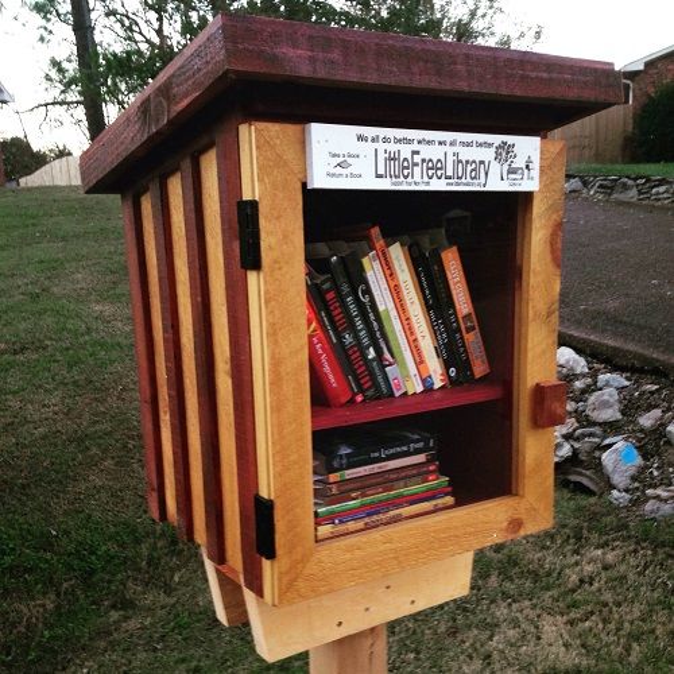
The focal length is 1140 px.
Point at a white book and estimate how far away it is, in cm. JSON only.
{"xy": [417, 314], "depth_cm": 146.0}
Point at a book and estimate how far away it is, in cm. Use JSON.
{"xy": [401, 305], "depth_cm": 144.8}
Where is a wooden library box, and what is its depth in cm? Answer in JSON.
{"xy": [254, 297], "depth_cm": 125.3}
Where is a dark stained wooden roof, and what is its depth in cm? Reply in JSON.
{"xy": [344, 72], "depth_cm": 121.0}
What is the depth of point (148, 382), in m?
1.58
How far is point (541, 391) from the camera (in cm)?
145.1
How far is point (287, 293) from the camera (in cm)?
126.4
